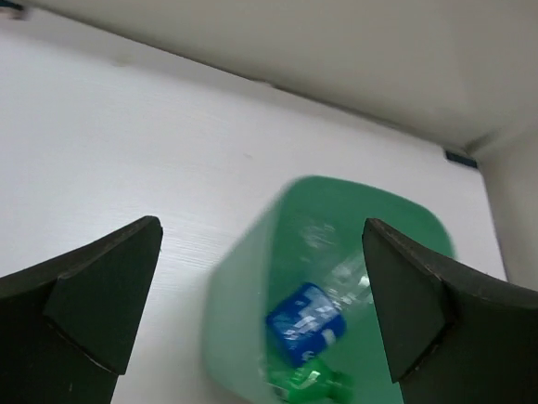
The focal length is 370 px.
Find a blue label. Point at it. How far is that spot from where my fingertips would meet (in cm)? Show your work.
Where the fingertips would meet: pixel (260, 225), depth ≈ 14.9 cm
Blue label: pixel (305, 322), depth ≈ 36.0 cm
Ahead = object depth - fingertip depth = 36.0 - 14.9 = 21.1 cm
Right of the fingertips ≈ 3.7 cm
Down from the fingertips ≈ 12.0 cm
Straight-line distance = √(ahead² + right² + down²) = √(21.1² + 3.7² + 12.0²) = 24.6 cm
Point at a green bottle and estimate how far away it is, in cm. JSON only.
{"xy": [310, 383], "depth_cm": 38.0}
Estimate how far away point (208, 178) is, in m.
0.576
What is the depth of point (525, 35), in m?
0.629
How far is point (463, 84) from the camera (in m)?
0.741
